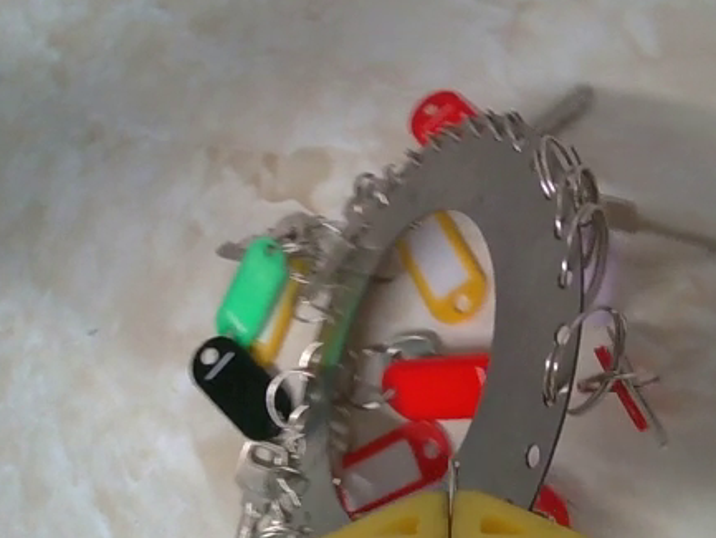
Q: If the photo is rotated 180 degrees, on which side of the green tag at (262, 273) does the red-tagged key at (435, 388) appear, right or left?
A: left
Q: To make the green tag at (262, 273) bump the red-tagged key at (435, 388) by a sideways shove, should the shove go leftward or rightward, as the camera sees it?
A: rightward
